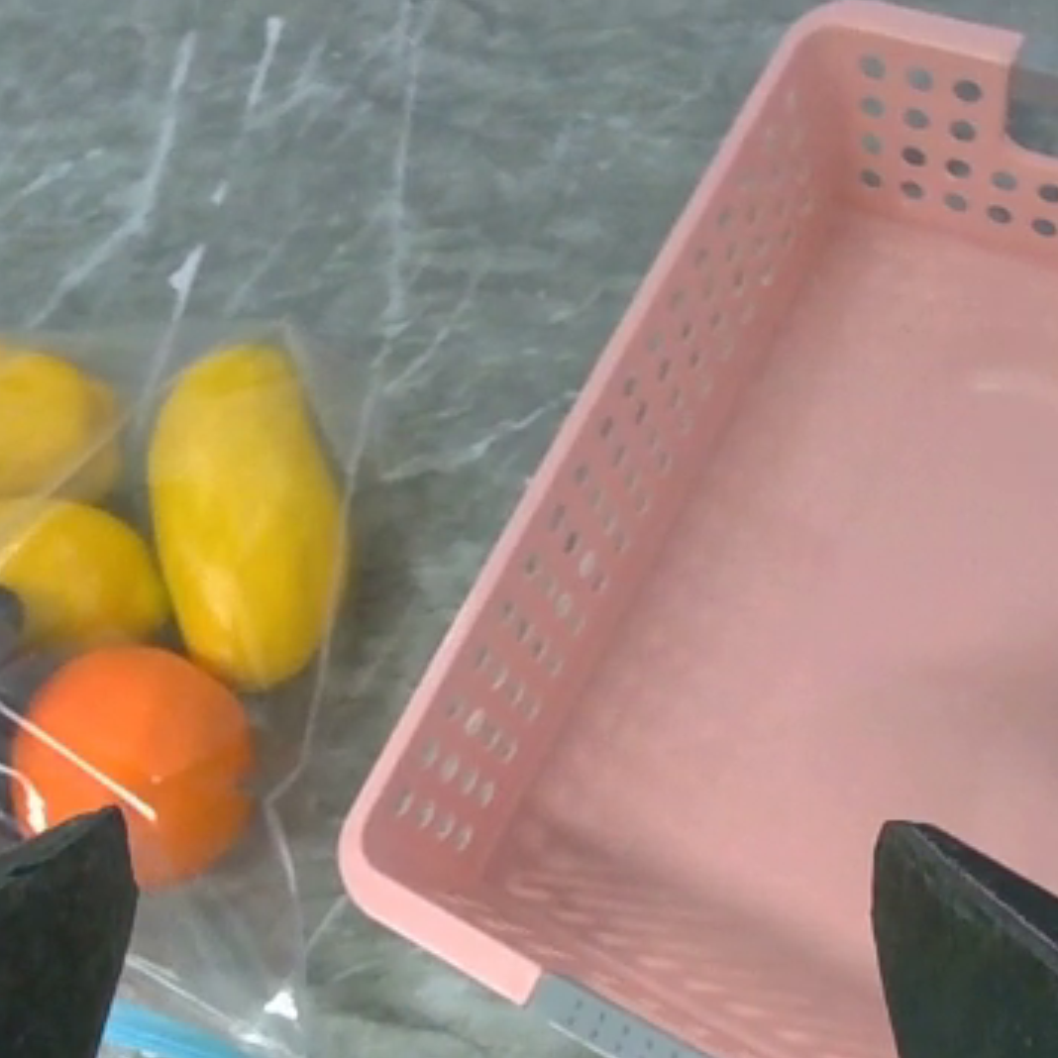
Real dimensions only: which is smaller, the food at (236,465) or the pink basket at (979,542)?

food

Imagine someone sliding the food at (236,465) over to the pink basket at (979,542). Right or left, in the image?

right

